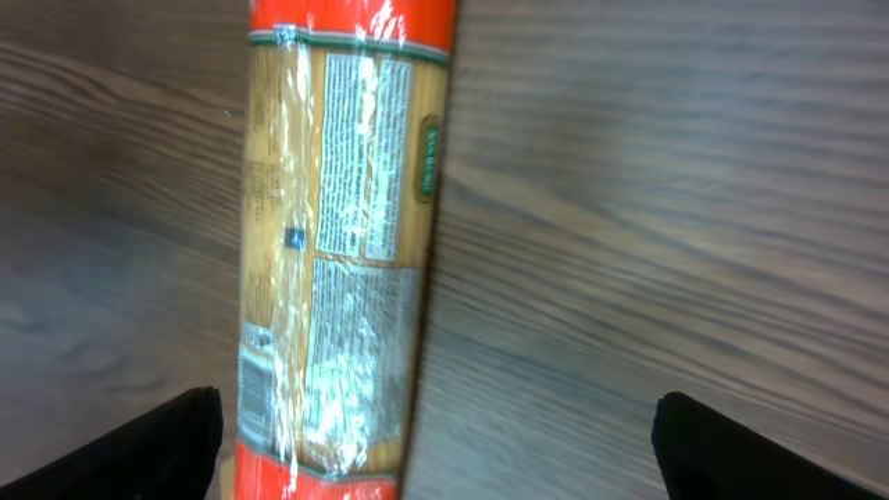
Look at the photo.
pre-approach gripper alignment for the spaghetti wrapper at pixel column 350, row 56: Left by 3 cm, up by 7 cm
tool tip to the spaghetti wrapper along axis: 10 cm
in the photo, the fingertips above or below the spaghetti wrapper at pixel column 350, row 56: Below
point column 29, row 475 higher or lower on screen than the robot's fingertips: Lower
